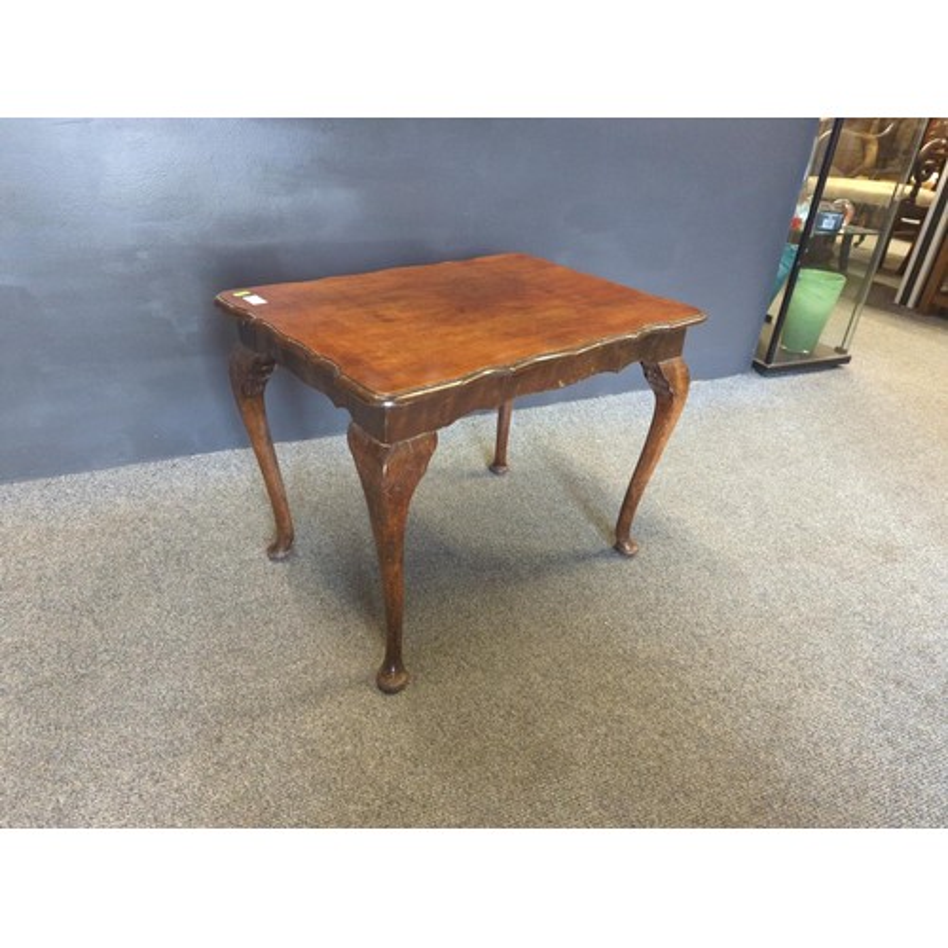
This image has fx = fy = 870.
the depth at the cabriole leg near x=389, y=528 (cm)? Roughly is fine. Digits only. 122
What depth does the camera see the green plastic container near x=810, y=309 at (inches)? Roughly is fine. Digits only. 103
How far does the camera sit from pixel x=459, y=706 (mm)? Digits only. 1364
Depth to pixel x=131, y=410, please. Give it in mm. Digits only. 1864
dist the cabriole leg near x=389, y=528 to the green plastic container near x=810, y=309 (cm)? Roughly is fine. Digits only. 188
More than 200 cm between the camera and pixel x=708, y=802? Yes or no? No
